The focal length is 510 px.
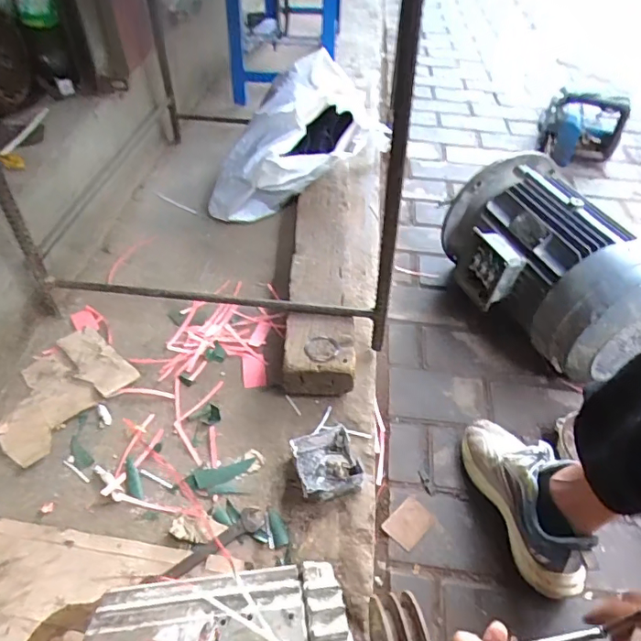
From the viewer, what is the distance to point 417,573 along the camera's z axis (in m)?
0.734

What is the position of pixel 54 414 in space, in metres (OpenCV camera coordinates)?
(-0.365, 0.129, 0.702)

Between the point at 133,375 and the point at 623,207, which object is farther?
the point at 623,207

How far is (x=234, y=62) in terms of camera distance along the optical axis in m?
1.722

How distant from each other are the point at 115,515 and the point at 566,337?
766 millimetres

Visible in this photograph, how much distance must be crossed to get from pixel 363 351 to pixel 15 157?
2.107 feet

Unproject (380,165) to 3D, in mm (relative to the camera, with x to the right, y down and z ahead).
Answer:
(141, -364, 1201)

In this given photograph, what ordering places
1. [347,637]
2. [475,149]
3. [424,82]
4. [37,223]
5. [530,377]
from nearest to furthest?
1. [347,637]
2. [37,223]
3. [530,377]
4. [475,149]
5. [424,82]

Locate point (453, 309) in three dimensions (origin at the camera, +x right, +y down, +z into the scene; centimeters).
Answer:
(29.0, -2.3, 111.5)

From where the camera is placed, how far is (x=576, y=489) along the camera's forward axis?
66.5 centimetres

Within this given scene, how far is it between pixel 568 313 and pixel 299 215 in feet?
1.648

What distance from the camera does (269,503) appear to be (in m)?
0.611

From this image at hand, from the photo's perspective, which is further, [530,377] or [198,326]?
[530,377]

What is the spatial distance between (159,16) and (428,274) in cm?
94.4

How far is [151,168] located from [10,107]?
36.7 centimetres

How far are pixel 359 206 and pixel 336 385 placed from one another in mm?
516

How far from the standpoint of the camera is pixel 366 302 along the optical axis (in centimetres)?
86.5

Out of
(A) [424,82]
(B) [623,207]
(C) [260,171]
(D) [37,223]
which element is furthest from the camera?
(A) [424,82]

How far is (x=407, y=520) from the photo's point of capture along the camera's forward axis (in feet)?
2.593

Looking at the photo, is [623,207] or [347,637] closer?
[347,637]

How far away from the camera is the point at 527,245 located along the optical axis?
3.128 ft

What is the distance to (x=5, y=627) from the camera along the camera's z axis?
1.684 feet

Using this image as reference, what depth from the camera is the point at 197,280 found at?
92.3 cm
